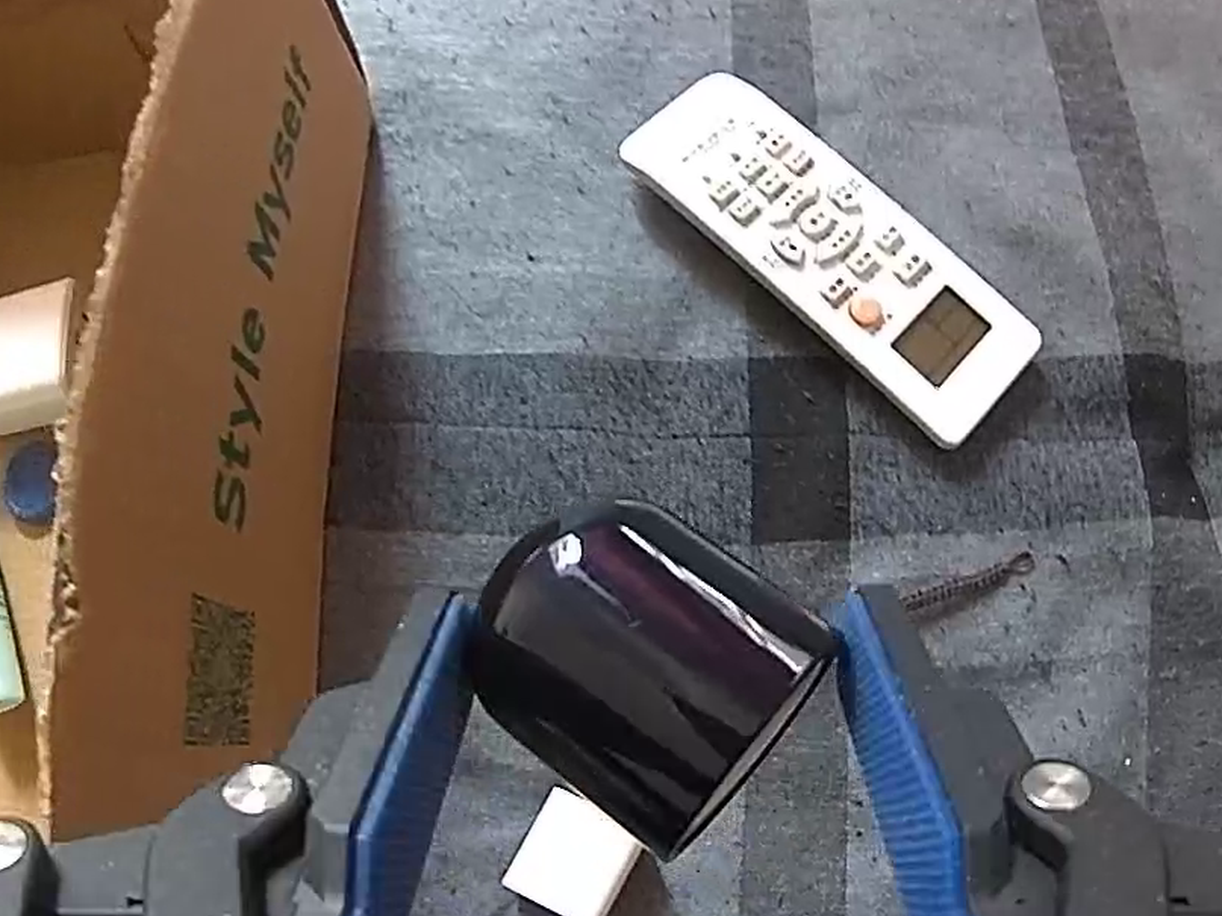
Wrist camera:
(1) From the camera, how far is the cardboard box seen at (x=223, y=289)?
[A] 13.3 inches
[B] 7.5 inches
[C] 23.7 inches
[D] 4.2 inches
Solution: B
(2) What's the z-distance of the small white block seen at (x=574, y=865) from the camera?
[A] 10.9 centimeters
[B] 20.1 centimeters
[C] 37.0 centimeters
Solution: B
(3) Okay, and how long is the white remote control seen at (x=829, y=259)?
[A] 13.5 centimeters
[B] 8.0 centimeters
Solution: A
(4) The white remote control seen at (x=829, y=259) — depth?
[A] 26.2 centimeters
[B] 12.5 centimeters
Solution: A
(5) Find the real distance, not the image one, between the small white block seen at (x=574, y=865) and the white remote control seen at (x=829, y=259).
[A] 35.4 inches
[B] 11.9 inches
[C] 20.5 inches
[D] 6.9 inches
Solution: D
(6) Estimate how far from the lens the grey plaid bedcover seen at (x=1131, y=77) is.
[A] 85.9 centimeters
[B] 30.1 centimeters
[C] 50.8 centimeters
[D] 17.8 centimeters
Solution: B
